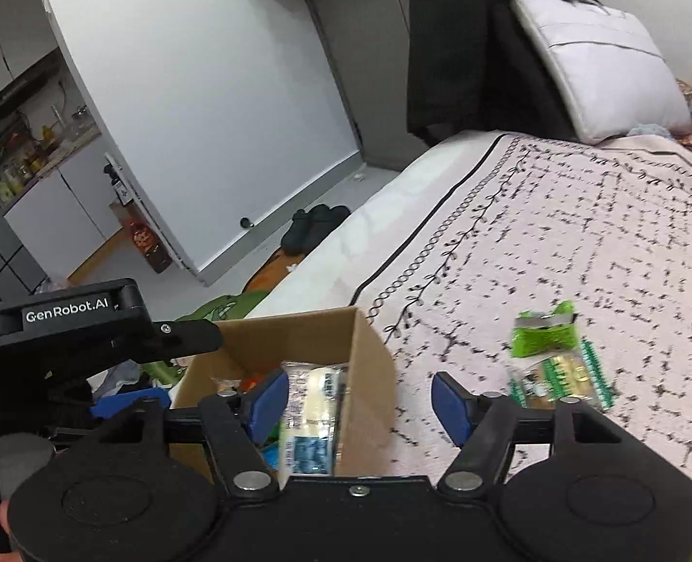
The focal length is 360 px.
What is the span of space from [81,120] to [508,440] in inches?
106.47

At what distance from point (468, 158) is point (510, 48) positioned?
0.195 m

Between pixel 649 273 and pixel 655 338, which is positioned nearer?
pixel 655 338

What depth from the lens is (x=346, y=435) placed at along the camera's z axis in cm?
18.5

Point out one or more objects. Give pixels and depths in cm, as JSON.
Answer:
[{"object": "white pillow", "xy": [599, 64], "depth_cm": 37.6}, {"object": "patterned bedspread", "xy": [590, 242], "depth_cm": 31.5}]

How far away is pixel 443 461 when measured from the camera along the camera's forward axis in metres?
0.233

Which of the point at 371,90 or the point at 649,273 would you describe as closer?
the point at 649,273

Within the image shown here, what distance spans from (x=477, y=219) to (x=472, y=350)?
0.178 meters

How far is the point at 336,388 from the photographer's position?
0.253m

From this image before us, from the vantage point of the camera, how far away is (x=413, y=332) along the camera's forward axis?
32.8 centimetres

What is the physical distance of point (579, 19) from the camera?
1.253 feet

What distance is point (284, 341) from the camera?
0.290 meters

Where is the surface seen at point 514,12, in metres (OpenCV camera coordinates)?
(0.263, -0.433, 0.409)

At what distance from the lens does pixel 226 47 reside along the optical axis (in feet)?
3.403

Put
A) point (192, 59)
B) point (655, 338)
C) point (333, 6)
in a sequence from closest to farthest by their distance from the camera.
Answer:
point (655, 338) < point (192, 59) < point (333, 6)

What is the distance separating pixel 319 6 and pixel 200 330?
1.478 meters

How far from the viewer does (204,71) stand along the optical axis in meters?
1.027

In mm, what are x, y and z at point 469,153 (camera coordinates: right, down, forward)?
(187, -195, 504)
